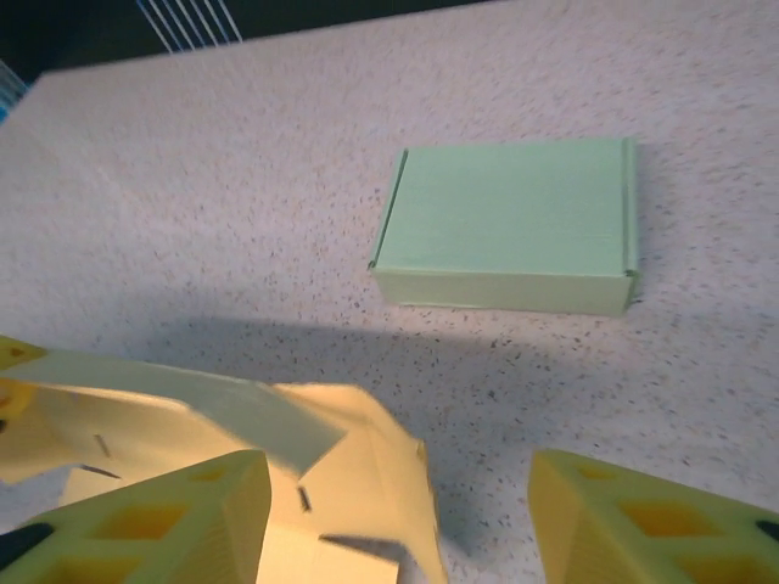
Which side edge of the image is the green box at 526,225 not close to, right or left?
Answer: Left
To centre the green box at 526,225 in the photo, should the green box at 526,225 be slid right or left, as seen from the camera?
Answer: Left
